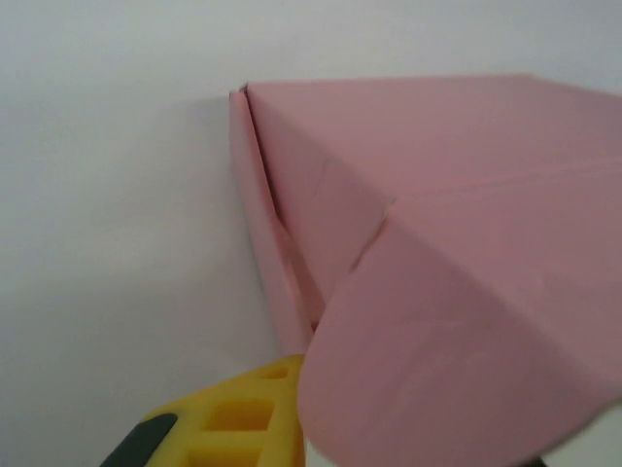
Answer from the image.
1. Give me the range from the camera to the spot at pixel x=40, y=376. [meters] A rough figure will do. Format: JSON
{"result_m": 0.12}
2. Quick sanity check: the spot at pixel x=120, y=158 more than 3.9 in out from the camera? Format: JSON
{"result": true}
